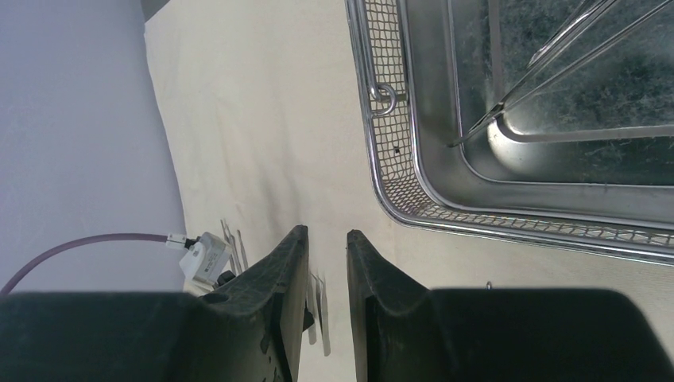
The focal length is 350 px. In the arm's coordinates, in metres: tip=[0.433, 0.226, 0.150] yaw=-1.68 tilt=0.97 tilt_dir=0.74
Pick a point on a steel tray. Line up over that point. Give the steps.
Steel tray: pixel (412, 191)
Going straight down, the gripper lands at: (426, 200)
Gap right in the picture ≈ -0.009 m
Gap up in the picture ≈ 0.003 m
Picture right, in the arm's axes = (cos(yaw), sin(yaw)) = (cos(-1.68), sin(-1.68)) = (-0.109, -0.994)
Picture up, in the arm's axes = (-sin(yaw), cos(yaw)) = (0.994, -0.109)
Move = gap right × picture right + gap up × picture up = -0.009 × (-0.109, -0.994) + 0.003 × (0.994, -0.109) = (0.004, 0.009) m
Goal = tip + move = (0.433, 0.226) + (0.004, 0.009) = (0.437, 0.235) m
Distance to move = √(0.004² + 0.009²) = 0.010 m
Lined up already (within 0.02 m)? 0.010 < 0.02, so yes
